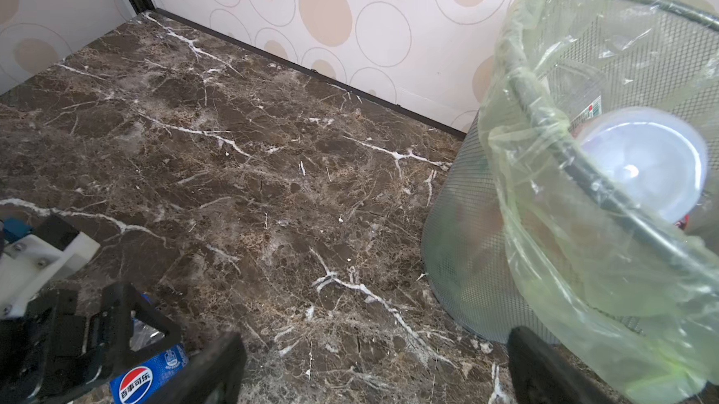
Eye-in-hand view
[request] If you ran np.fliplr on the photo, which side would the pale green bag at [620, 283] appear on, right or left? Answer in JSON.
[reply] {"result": "left"}
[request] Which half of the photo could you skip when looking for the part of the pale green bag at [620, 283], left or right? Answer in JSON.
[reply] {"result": "left"}
